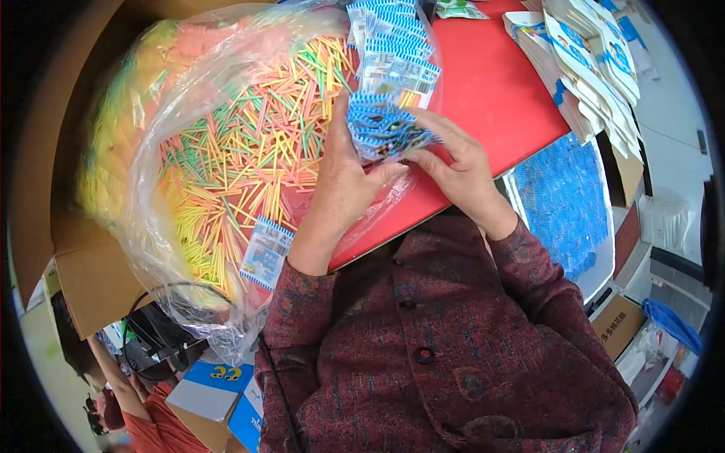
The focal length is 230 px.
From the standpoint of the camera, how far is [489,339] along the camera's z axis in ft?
0.623

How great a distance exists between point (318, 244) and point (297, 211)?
9.0 centimetres

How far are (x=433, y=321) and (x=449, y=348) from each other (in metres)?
0.038

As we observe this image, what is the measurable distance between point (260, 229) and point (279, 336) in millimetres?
152

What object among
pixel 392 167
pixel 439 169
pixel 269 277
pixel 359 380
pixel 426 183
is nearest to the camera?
pixel 359 380

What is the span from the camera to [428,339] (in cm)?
21.0

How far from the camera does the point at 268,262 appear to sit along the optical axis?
326 mm

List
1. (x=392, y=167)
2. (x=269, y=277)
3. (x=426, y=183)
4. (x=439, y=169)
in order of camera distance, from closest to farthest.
(x=439, y=169)
(x=392, y=167)
(x=426, y=183)
(x=269, y=277)

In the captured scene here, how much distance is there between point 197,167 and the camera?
28.9 cm

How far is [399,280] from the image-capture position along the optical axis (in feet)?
1.022

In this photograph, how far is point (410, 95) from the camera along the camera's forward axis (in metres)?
0.250

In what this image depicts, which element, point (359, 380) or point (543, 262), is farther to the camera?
point (543, 262)

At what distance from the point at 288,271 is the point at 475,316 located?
0.215m

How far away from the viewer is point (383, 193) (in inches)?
12.06

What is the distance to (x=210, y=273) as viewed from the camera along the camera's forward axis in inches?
12.63

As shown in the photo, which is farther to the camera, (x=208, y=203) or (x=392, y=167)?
(x=208, y=203)

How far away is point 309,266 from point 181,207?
0.259m

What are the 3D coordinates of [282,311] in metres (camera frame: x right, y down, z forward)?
(-0.103, 0.098, 0.263)

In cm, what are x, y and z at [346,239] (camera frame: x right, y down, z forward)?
(-2.6, 0.9, 30.9)

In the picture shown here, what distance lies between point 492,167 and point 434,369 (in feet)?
0.887

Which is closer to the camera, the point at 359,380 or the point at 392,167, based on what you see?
the point at 359,380

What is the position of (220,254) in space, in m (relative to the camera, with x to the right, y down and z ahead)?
(-0.234, 0.036, 0.321)

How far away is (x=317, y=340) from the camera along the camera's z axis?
285mm
